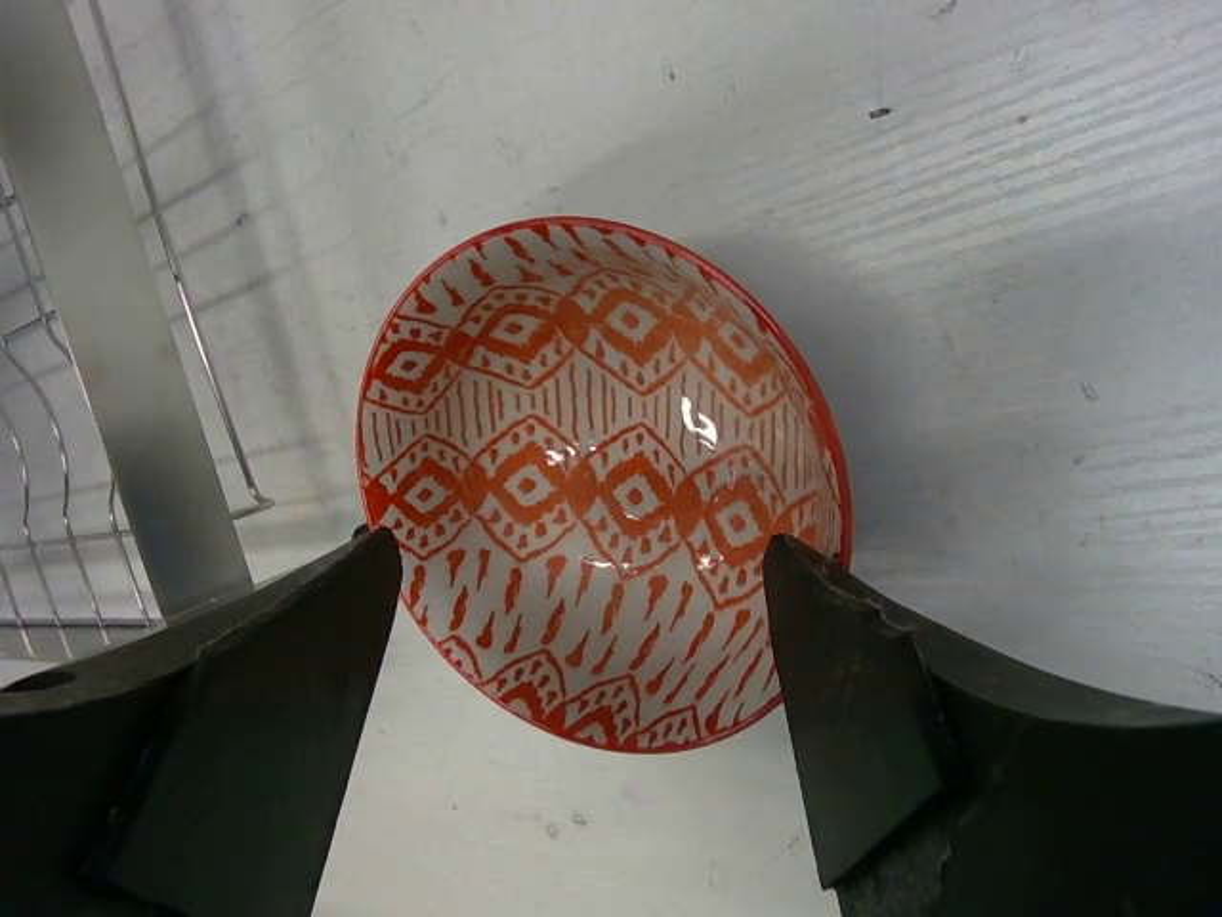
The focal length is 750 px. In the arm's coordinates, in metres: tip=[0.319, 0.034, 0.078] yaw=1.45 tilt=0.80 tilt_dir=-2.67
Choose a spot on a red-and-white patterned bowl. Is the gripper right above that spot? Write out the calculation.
Red-and-white patterned bowl: pixel (592, 428)
Going straight down, the gripper lands at: (690, 491)
Error right in the picture: about -0.026 m
Error up in the picture: about 0.015 m
Picture right, in the arm's axes = (cos(yaw), sin(yaw)) = (cos(1.45), sin(1.45)) = (0.121, 0.993)
Picture up, in the arm's axes = (-sin(yaw), cos(yaw)) = (-0.993, 0.121)
Move = error right * picture right + error up * picture up = -0.026 * (0.121, 0.993) + 0.015 * (-0.993, 0.121) = (-0.018, -0.024) m
Target = tip + move = (0.319, 0.034) + (-0.018, -0.024) = (0.301, 0.010) m
Length of the move = sqrt((-0.018)^2 + (-0.024)^2) = 0.030 m
Lined up (within 0.02 m)? 0.030 >= 0.02, so no
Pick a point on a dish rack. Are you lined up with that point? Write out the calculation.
Dish rack: pixel (73, 581)
Going straight down, the gripper lands at: (690, 491)
Error right in the picture: about -0.382 m
Error up in the picture: about -0.112 m
Picture right, in the arm's axes = (cos(yaw), sin(yaw)) = (cos(1.45), sin(1.45)) = (0.121, 0.993)
Picture up, in the arm's axes = (-sin(yaw), cos(yaw)) = (-0.993, 0.121)
Move = error right * picture right + error up * picture up = -0.382 * (0.121, 0.993) + (-0.112) * (-0.993, 0.121) = (0.065, -0.393) m
Target = tip + move = (0.319, 0.034) + (0.065, -0.393) = (0.384, -0.359) m
Length of the move = sqrt(0.065^2 + (-0.393)^2) = 0.398 m
Lined up (within 0.02 m)? 0.398 >= 0.02, so no
